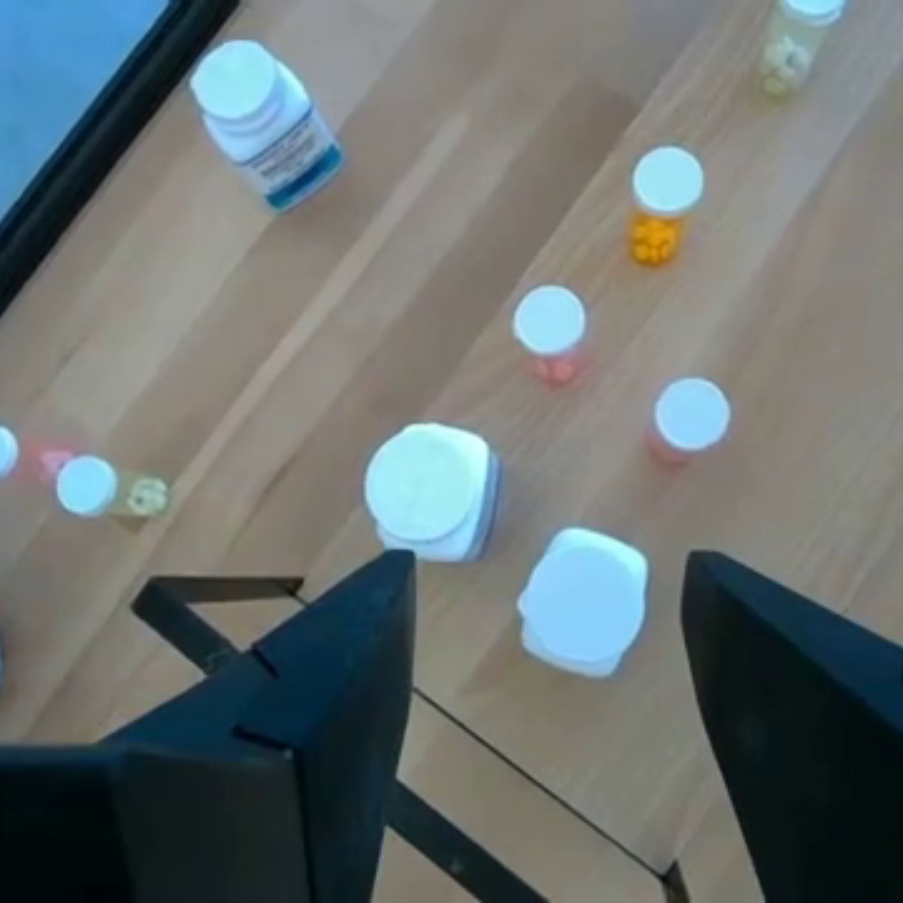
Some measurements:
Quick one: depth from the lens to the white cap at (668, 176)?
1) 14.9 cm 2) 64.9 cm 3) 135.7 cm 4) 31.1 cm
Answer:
4
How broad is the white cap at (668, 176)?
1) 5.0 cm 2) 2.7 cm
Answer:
2
